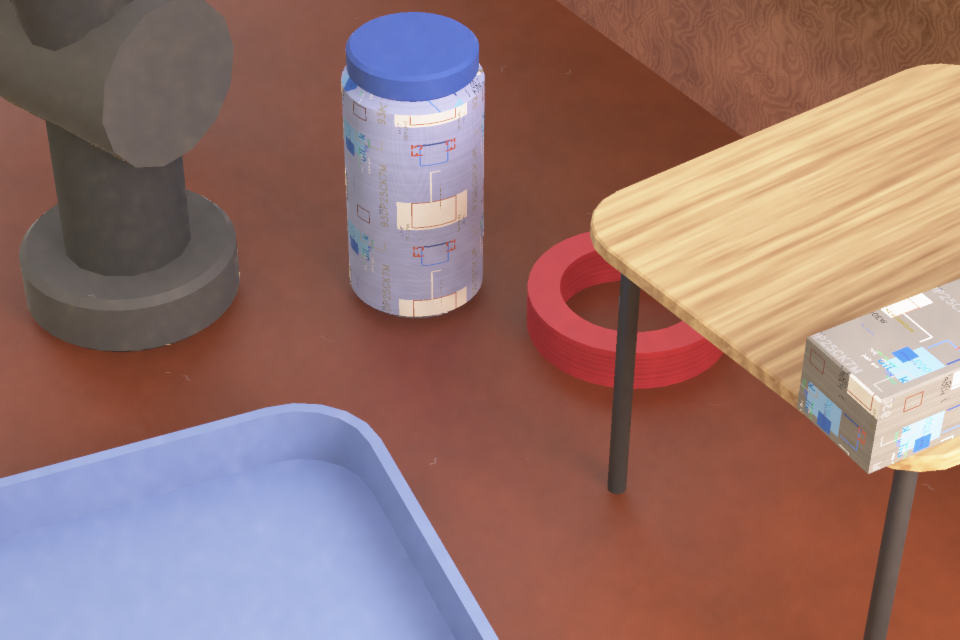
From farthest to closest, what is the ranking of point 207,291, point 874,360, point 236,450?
1. point 207,291
2. point 236,450
3. point 874,360

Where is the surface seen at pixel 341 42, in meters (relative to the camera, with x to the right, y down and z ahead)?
(-0.091, -0.183, 1.303)

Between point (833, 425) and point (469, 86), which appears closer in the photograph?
point (833, 425)

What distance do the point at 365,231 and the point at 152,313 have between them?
0.119 meters

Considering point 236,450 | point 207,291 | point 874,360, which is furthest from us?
point 207,291

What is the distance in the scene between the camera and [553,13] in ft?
4.378

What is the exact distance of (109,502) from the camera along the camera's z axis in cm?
94.7

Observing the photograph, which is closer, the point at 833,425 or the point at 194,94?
the point at 833,425

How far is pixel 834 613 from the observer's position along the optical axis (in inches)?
35.51

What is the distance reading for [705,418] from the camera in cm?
100.8

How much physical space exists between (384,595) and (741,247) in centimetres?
22.9

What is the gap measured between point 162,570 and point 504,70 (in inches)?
19.00

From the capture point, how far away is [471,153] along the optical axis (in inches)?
40.04

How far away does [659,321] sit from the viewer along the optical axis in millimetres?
1071

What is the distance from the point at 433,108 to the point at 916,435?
34.4 centimetres

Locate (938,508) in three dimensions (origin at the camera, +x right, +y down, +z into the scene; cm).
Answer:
(22.2, 9.1, 95.7)

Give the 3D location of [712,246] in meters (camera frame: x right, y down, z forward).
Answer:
(0.100, -0.032, 0.850)

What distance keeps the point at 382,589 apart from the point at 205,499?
106mm

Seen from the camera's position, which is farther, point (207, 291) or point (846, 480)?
point (207, 291)

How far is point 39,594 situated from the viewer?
0.904 meters

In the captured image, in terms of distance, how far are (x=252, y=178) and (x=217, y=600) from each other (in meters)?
0.348

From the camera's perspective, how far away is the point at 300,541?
0.932 meters

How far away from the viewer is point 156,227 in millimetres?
1031
